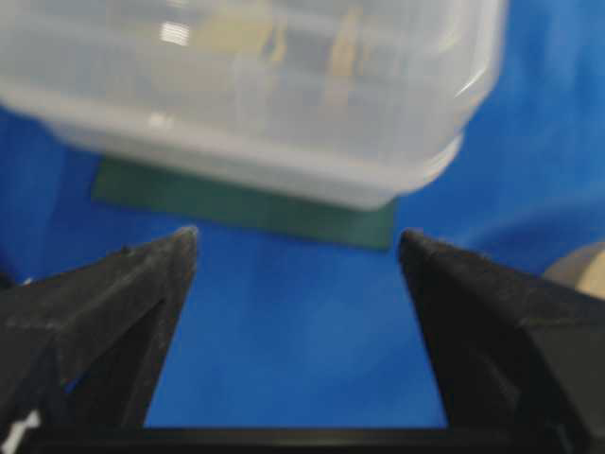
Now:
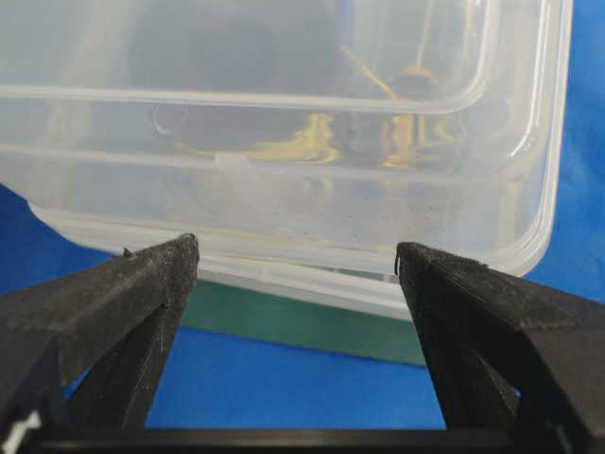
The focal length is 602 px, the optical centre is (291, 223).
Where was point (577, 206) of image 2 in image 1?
[518, 94]
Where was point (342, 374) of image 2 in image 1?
[283, 247]
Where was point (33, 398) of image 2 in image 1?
on the gripper
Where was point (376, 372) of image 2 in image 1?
[316, 246]
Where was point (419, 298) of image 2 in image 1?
on the gripper
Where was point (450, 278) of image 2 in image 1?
on the gripper
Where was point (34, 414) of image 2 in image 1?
on the gripper
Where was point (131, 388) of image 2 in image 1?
on the gripper
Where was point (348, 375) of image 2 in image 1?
[288, 248]
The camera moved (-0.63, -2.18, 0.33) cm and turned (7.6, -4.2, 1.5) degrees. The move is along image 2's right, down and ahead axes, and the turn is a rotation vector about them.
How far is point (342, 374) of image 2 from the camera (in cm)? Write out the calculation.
In image 1: (283, 247)
Lens distortion: small
Corrected for the turn = (283, 247) rotated by (-7.6, 4.2, -1.5) degrees = (329, 328)
Shift in y = 328 − 374 = -46 px
Pixels from centre = 328 − 223 = 105 px
Depth = (focal length × move down − pixels from centre × move ahead) ÷ shift = (602 × (-2.18) − 105 × 0.33) ÷ (-46) = (-1312.36 − 34.65) ÷ (-46) = -1347.01 ÷ (-46) = 29.3 cm
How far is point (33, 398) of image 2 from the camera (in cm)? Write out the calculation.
In image 1: it moves with the camera, so can't triangulate
Depth ≈ 8.9 cm
